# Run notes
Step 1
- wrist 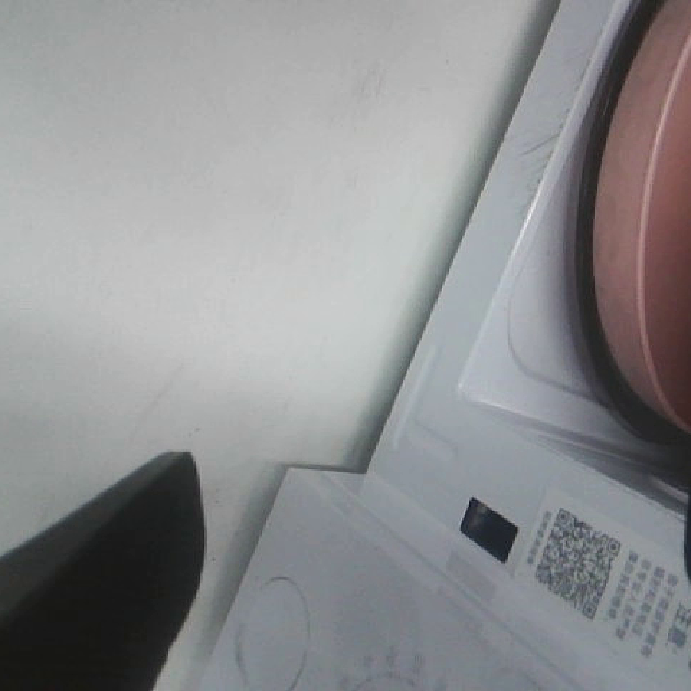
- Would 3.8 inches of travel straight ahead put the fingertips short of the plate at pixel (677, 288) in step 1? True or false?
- true
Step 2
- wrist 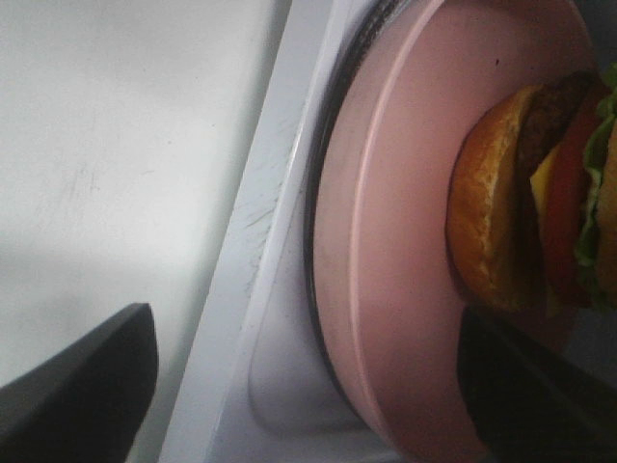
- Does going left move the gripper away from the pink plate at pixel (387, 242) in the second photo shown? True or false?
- true
